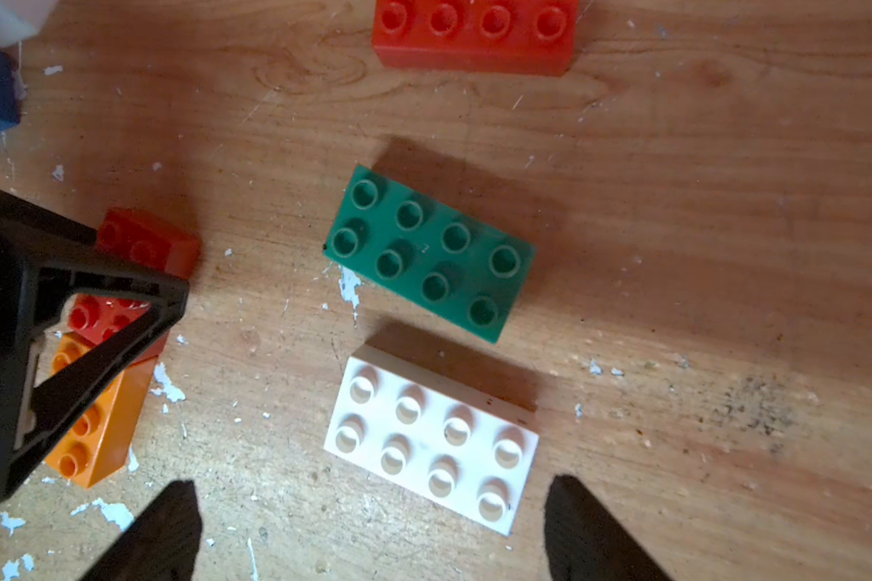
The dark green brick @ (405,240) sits 0.081 m from the gripper's fingertips.
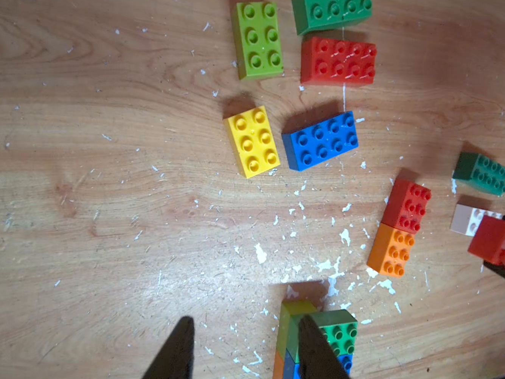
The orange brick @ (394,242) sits 0.233 m from the gripper's fingertips.
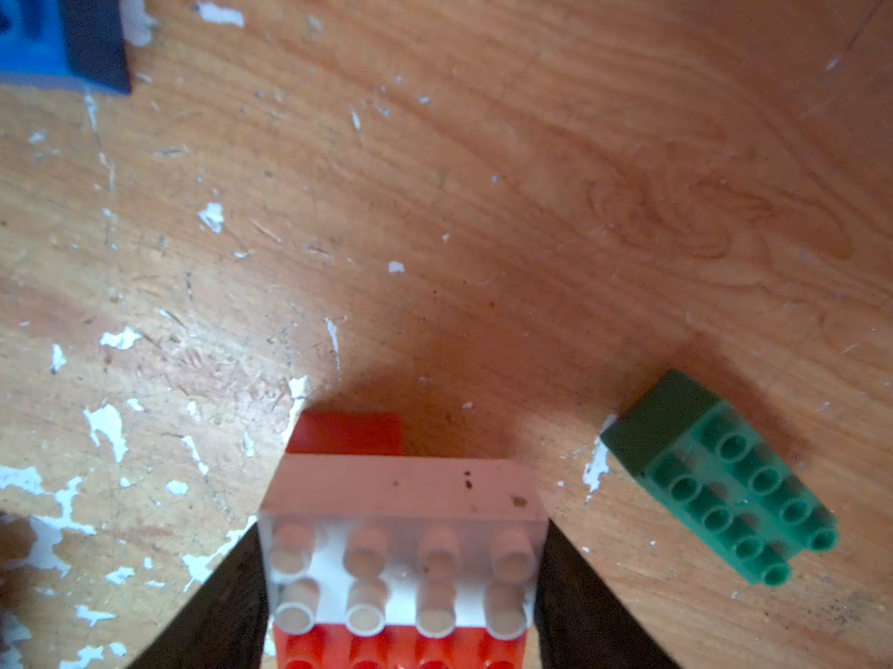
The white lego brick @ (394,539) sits 0.017 m from the gripper's fingertips.
